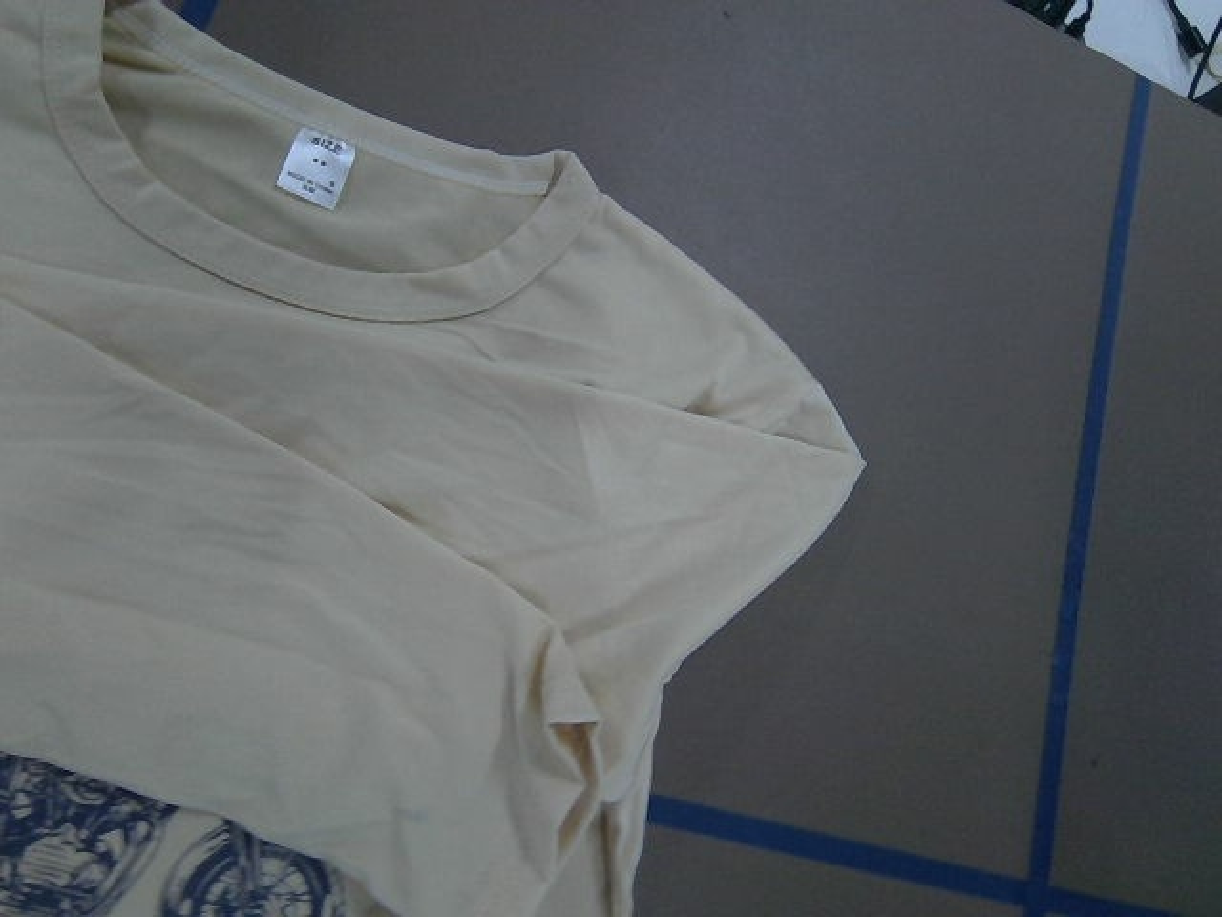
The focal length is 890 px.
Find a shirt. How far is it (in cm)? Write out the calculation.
Location: (392, 478)
Edges: (193, 808), (467, 147)
Size in the image = √((467 - 193)² + (808 - 147)²) = 716 px
Actual size ≈ 24.4 cm
Depth = focal length × actual size / size in the image = 890 × 24.4 / 716 = 30.3 cm
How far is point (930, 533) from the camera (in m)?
0.36
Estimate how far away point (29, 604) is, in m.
0.27
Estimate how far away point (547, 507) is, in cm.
31.8
